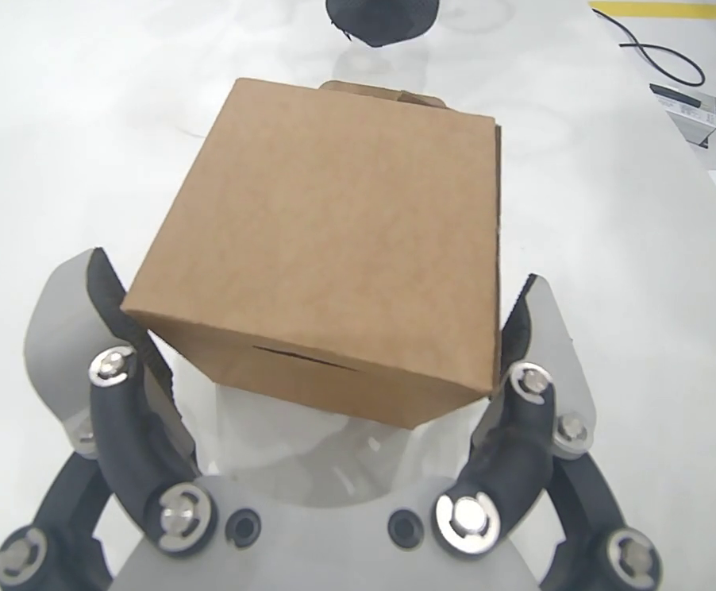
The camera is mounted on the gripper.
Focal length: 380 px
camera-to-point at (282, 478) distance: 14 centimeters
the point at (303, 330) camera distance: 8 centimeters
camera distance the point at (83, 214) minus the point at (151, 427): 10 centimeters
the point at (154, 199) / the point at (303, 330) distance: 15 centimeters
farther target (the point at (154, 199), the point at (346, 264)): the point at (154, 199)
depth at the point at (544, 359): 9 centimeters
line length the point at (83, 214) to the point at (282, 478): 16 centimeters
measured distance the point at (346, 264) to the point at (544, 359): 5 centimeters
